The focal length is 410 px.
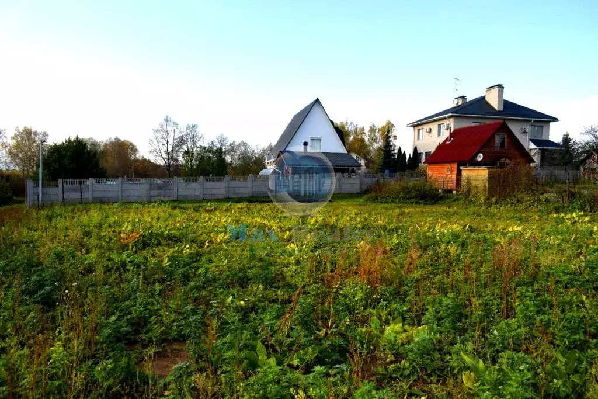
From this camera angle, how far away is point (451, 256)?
7.05 metres

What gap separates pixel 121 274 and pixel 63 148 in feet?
77.2

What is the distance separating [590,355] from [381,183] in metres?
22.5

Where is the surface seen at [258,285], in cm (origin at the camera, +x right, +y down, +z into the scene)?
(-52, 112, 534)

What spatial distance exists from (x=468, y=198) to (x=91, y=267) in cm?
1764

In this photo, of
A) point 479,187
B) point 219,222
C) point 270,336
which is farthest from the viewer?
point 479,187

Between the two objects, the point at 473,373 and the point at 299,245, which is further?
the point at 299,245

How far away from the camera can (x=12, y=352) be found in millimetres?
3223

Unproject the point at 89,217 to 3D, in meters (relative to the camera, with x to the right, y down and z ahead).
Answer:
(-5.99, 0.52, 11.83)

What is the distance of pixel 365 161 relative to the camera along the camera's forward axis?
62.8 metres

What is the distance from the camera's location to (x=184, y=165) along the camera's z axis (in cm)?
3631

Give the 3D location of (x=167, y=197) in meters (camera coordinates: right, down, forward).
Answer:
(-7.15, -0.10, 22.56)

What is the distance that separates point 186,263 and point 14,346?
3222mm

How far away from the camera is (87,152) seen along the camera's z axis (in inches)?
1075

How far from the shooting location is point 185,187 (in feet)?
75.6

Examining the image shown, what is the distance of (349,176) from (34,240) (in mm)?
21126

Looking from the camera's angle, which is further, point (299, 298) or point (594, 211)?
point (594, 211)

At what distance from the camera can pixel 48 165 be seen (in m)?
25.5

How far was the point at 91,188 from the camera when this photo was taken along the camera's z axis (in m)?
20.9

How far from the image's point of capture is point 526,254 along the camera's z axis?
6891mm

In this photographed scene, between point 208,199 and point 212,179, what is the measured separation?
1.27 meters

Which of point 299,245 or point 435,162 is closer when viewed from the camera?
point 299,245

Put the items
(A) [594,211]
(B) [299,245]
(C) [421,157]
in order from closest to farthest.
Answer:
(B) [299,245]
(A) [594,211]
(C) [421,157]
